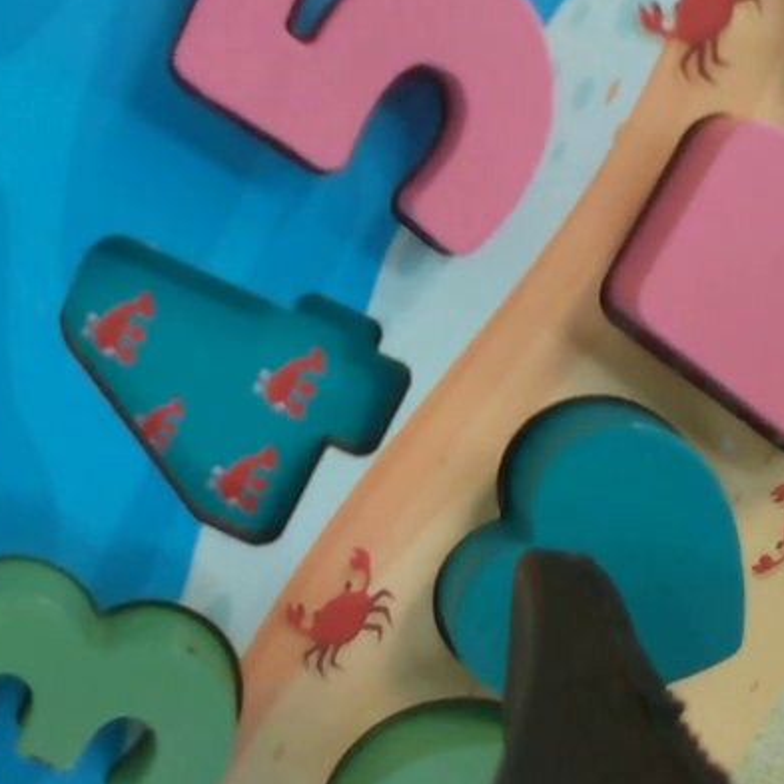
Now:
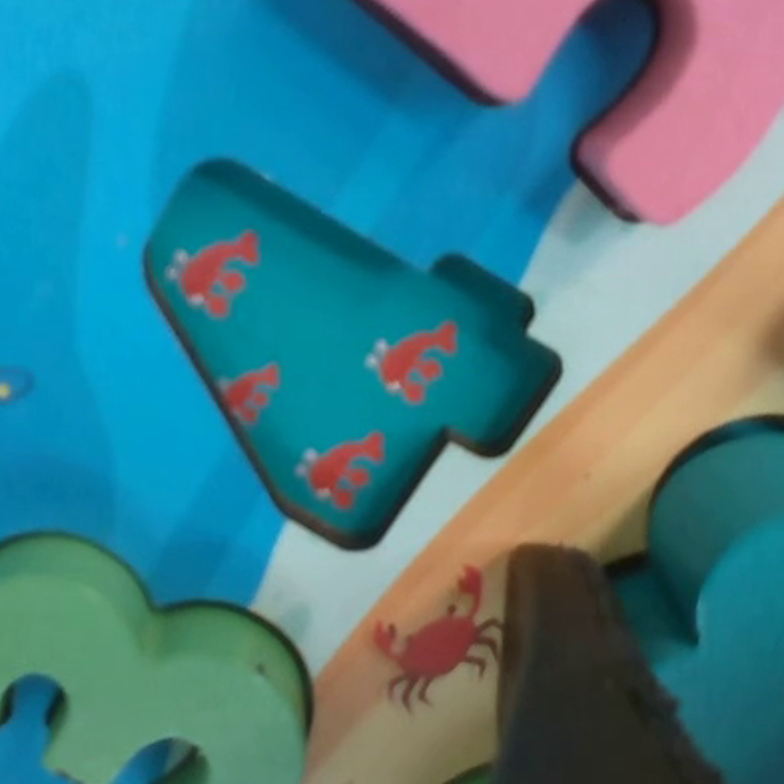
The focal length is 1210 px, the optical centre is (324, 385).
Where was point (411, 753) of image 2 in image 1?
[329, 712]
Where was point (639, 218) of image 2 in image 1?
[449, 250]
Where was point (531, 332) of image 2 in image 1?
[382, 349]
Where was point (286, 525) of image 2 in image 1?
[202, 530]
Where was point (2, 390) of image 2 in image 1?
out of view
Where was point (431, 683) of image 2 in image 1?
[339, 650]
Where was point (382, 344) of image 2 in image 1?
[264, 372]
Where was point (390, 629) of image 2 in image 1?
[299, 608]
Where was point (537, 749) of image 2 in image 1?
on the gripper
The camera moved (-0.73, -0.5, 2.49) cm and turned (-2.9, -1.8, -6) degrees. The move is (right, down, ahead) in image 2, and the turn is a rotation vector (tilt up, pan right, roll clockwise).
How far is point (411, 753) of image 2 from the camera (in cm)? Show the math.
Match in image 1: (329, 712)
Lens distortion: small
Corrected for the turn = (329, 712) rotated by (2.9, 1.8, 6) degrees = (336, 648)
Shift in y = 648 - 753 = -105 px
Pixels from centre = 648 - 385 = 263 px
Depth = (focal length · move down - pixels from centre · move ahead) / shift = (1210 · (-0.5) - 263 · 2.49) / (-105) = (-605 - 654.87) / (-105) = -1259.87 / (-105) = 12.0 cm
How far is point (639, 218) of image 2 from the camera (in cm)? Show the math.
Match in image 1: (449, 250)
Lens distortion: small
Corrected for the turn = (449, 250) rotated by (2.9, 1.8, 6) degrees = (505, 203)
Shift in x = 505 - 639 = -134 px
Pixels from centre = 505 - 324 = 181 px
Depth = (focal length · move right - pixels from centre · move ahead) / shift = (1210 · (-0.73) - 181 · 2.49) / (-134) = (-883.3 - 450.69) / (-134) = -1333.99 / (-134) = 10.0 cm
